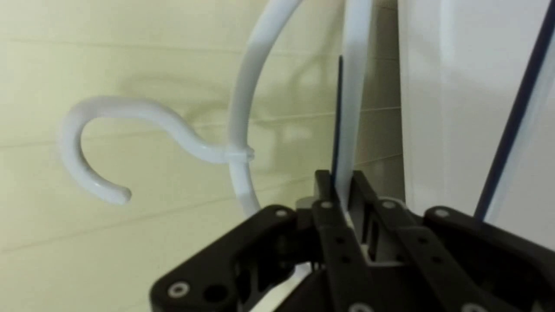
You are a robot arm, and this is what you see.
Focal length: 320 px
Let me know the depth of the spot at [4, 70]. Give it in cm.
Around 24.5 centimeters.
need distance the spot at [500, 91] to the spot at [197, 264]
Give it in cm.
Around 32.6 centimeters.
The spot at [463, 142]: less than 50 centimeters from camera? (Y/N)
Y.
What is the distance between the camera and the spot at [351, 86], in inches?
Around 5.8 inches.
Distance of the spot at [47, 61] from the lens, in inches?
Around 10.2 inches.
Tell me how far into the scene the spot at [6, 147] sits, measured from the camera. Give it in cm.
Around 24.7 centimeters.
